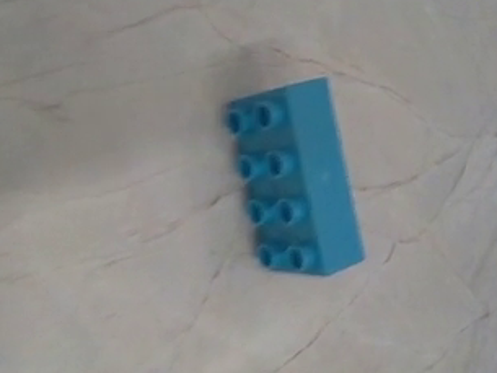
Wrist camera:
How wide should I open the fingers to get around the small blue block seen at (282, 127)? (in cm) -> 3.7
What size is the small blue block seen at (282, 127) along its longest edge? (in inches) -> 2.4
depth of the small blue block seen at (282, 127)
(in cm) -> 20.7
